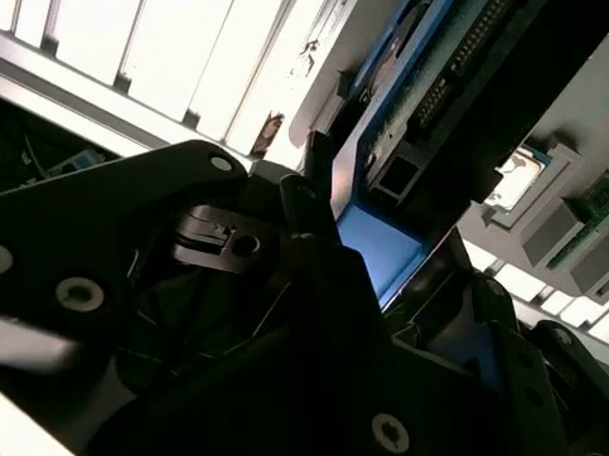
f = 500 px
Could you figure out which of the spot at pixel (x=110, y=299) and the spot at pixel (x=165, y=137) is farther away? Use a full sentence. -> Comparing how far the spot at pixel (x=110, y=299) and the spot at pixel (x=165, y=137) are from the camera, the farther is the spot at pixel (x=165, y=137).
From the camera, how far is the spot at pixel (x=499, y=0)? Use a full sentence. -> Measured from the camera, the spot at pixel (x=499, y=0) is 96 millimetres away.
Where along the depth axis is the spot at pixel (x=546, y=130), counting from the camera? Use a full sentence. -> The z-distance from the camera to the spot at pixel (x=546, y=130) is 245 millimetres.
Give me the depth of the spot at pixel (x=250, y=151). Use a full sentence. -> From where the picture was taken, the spot at pixel (x=250, y=151) is about 283 millimetres away.
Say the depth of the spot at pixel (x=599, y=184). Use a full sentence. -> The camera is separated from the spot at pixel (x=599, y=184) by 254 millimetres.
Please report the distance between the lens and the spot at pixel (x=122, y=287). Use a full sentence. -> From the lens, the spot at pixel (x=122, y=287) is about 71 millimetres away.
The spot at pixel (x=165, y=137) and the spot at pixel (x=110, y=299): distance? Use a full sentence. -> Going straight from the spot at pixel (x=165, y=137) to the spot at pixel (x=110, y=299) covers 226 millimetres.
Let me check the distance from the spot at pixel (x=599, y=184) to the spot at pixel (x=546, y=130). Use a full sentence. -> The distance of the spot at pixel (x=599, y=184) from the spot at pixel (x=546, y=130) is about 43 millimetres.
